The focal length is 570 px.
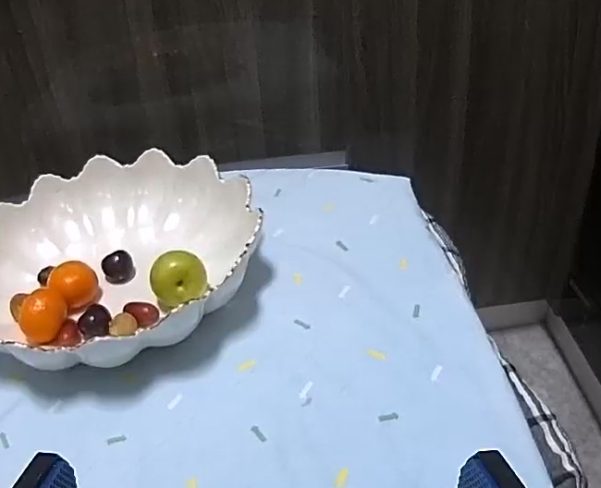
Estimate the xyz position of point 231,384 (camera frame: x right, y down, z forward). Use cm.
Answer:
(-5.1, 10.3, 41.1)

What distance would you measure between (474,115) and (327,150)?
22.6cm

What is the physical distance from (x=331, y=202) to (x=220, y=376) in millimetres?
251

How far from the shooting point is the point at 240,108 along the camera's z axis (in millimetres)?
762

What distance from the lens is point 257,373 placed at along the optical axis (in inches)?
16.41

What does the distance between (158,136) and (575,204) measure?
0.67m

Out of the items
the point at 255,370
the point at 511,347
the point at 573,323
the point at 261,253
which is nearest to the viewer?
the point at 255,370

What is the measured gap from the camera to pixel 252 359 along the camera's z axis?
43.0 cm

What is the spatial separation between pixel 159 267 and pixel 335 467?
217 mm

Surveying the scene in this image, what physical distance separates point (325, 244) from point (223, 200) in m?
0.11

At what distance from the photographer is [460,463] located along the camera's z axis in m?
0.34

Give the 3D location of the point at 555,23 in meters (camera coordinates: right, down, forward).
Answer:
(0.371, -0.327, 0.730)

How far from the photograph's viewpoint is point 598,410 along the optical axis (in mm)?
868

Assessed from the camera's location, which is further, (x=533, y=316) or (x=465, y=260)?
(x=533, y=316)

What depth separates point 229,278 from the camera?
421mm

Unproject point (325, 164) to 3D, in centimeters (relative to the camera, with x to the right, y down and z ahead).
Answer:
(3.6, -11.7, 82.7)

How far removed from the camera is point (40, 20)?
0.65 meters

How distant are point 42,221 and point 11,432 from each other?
9.62 inches

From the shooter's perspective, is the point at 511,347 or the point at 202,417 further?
the point at 511,347

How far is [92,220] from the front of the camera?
56.7 cm

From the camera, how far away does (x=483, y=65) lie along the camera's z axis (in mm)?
761

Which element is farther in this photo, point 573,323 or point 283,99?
point 573,323

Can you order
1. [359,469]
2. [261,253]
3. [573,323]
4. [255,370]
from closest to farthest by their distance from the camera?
[359,469], [255,370], [261,253], [573,323]
